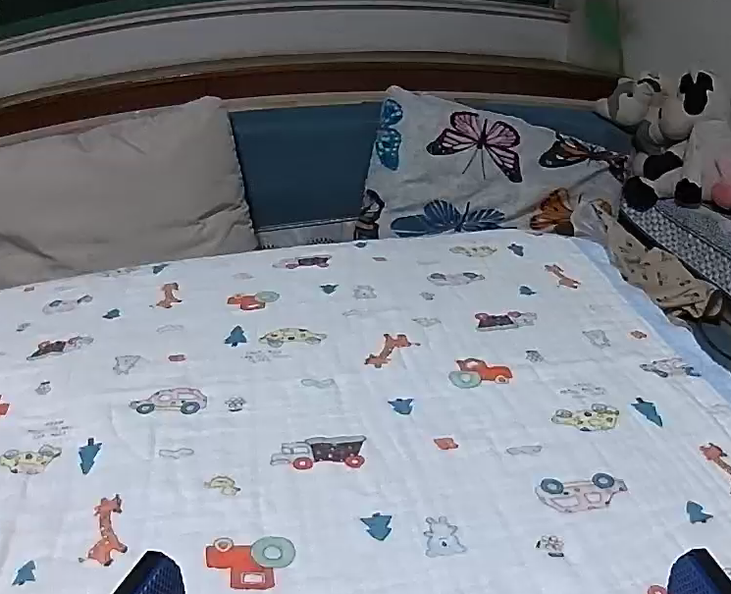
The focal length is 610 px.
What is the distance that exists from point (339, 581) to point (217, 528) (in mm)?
74

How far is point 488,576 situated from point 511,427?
12.0 centimetres

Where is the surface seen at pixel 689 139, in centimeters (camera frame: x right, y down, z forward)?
(74.4, -39.5, 124.3)

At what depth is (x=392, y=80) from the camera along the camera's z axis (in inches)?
62.30

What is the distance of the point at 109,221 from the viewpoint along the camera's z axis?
1109 millimetres

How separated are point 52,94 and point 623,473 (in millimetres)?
1710

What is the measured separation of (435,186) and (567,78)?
0.74 meters

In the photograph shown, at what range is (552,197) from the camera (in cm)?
127.9

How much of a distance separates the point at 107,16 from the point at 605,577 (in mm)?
2162

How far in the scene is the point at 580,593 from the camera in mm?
248

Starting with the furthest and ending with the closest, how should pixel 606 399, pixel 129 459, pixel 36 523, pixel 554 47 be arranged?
pixel 554 47
pixel 606 399
pixel 129 459
pixel 36 523

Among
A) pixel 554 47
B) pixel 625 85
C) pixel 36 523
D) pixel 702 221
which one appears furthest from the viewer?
pixel 554 47

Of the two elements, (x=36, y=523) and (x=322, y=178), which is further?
(x=322, y=178)

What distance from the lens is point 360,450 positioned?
35.0cm

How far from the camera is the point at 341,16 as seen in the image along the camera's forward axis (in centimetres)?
187.5

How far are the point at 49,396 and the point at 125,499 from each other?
0.14 metres

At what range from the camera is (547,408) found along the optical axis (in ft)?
1.26

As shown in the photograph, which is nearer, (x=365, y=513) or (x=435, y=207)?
(x=365, y=513)

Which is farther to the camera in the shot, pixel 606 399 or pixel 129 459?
pixel 606 399

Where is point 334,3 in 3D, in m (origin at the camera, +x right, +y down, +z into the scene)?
(-0.122, -0.990, 1.859)

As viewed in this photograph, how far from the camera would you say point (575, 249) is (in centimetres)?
63.5

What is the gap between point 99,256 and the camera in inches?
43.43

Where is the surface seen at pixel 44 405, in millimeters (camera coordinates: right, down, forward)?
(-238, 71, 395)
